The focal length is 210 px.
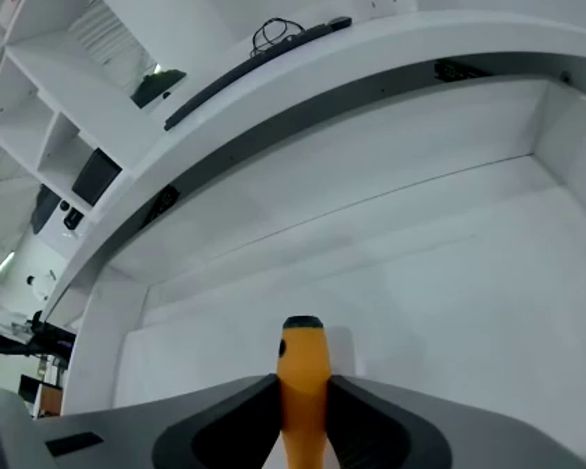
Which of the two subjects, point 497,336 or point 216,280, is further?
point 216,280

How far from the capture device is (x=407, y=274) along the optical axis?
0.118 metres

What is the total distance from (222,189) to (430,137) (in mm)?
182

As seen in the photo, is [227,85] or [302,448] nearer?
[302,448]

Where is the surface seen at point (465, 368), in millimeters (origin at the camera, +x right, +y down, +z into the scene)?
(89, 66, 74)

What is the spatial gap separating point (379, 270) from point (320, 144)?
105 millimetres

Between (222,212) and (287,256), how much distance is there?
0.079m

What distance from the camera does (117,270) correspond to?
272 millimetres

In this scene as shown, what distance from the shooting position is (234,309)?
161 mm

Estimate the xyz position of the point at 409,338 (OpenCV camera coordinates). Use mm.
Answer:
(65, 56, 96)

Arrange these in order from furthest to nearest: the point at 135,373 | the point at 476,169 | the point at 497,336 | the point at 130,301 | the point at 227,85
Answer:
the point at 227,85 → the point at 130,301 → the point at 135,373 → the point at 476,169 → the point at 497,336

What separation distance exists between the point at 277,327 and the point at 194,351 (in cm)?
8.8

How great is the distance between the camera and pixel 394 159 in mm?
161

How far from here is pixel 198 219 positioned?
214 mm

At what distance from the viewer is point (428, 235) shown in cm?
14.1

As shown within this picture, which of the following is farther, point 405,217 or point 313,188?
point 313,188

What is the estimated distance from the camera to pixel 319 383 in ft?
0.278

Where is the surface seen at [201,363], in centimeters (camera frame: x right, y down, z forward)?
(-7.9, 10.4, 14.7)

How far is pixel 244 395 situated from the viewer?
69mm

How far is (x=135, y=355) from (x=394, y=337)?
0.280 m

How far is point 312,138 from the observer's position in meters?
0.158

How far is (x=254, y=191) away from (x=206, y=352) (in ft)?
0.476

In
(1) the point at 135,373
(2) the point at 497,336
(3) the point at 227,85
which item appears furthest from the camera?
(3) the point at 227,85
